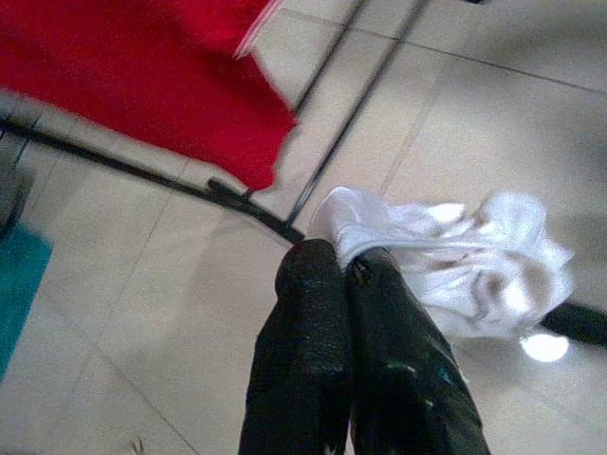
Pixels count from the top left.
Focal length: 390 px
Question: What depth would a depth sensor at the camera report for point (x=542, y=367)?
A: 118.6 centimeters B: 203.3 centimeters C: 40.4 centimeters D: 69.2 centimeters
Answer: D

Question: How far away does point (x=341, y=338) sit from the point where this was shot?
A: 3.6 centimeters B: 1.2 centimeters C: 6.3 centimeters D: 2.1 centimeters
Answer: C

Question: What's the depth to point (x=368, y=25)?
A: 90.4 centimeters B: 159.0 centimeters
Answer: A

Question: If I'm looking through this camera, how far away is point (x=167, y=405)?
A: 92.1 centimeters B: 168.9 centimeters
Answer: A

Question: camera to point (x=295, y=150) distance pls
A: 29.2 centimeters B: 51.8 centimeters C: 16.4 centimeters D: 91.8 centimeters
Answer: D

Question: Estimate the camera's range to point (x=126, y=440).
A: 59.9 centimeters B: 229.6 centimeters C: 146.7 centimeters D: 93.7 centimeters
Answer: D

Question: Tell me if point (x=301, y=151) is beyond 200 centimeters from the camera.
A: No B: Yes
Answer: A

